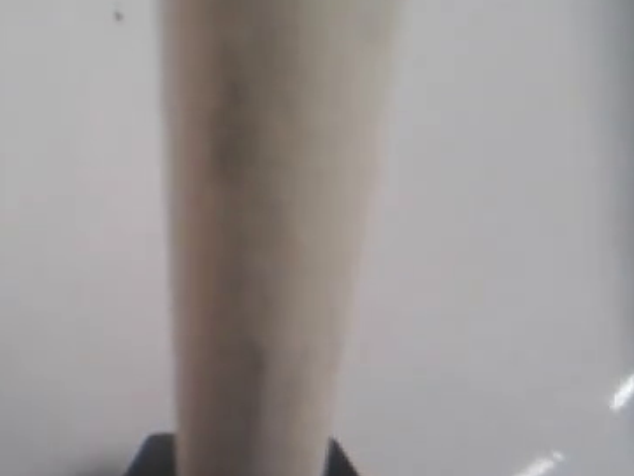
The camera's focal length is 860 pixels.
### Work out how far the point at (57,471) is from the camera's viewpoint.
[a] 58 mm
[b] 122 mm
[b] 122 mm

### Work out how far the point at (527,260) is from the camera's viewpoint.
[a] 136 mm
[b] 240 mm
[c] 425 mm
[a] 136 mm

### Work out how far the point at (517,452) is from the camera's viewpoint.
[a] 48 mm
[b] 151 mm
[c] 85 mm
[b] 151 mm

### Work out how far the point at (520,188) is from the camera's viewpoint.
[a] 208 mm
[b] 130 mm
[b] 130 mm

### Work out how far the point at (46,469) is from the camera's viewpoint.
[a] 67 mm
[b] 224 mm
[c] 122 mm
[c] 122 mm

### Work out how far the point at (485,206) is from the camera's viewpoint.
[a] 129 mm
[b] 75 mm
[a] 129 mm

